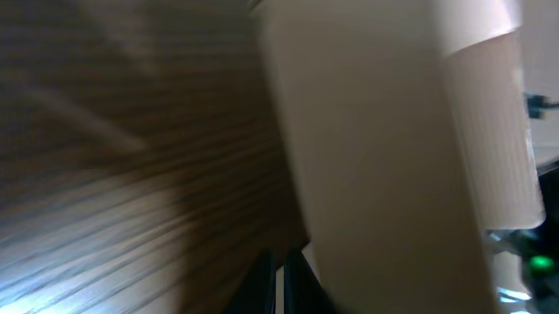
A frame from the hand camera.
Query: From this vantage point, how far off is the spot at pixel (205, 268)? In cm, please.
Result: ~14.9 centimetres.
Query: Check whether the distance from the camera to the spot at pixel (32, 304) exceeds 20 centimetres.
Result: No.
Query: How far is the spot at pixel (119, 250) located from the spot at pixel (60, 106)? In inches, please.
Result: ~2.2 inches.
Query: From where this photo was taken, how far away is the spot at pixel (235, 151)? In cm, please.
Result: ~16.0 centimetres.
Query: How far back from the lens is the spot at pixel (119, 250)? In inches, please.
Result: ~4.5 inches.
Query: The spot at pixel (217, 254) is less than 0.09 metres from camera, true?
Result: No.
